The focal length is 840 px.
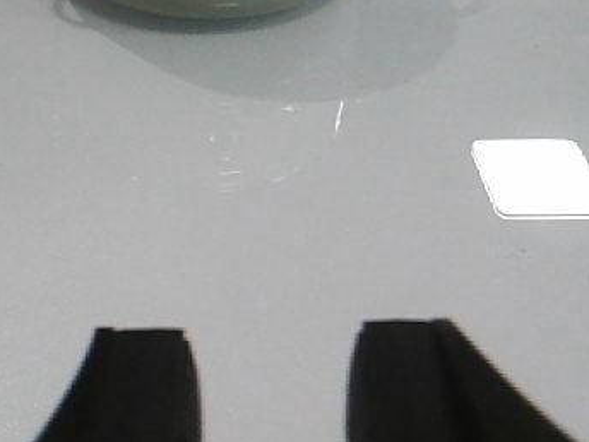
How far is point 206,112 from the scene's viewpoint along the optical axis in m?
0.524

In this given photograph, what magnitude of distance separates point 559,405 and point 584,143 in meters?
0.206

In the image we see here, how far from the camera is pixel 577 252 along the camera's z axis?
0.451 metres

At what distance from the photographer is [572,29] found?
25.03 inches

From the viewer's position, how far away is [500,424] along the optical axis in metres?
0.092

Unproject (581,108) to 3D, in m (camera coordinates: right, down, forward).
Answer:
(0.187, -0.074, 0.556)

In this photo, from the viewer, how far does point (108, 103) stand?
527 millimetres

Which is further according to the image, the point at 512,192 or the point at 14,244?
the point at 512,192

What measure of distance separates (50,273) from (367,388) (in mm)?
336

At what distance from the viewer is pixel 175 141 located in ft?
1.636

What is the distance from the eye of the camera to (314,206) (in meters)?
0.460

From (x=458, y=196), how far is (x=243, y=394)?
0.178m

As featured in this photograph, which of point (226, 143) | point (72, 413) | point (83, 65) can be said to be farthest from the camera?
point (83, 65)

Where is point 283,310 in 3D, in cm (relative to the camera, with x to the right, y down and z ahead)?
(-0.5, 4.2, 40.4)

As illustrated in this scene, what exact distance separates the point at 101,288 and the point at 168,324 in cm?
4.1

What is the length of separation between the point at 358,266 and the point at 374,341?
31.6 cm

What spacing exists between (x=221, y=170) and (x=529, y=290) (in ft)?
0.584

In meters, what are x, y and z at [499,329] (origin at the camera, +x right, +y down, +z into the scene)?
(0.096, 0.050, 0.406)

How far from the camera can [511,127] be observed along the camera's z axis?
1.748 feet

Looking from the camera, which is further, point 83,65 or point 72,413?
point 83,65

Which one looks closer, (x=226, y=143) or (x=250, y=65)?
(x=226, y=143)

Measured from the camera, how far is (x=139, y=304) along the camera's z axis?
0.402 m

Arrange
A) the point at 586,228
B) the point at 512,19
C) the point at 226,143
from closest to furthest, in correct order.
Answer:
the point at 586,228
the point at 226,143
the point at 512,19
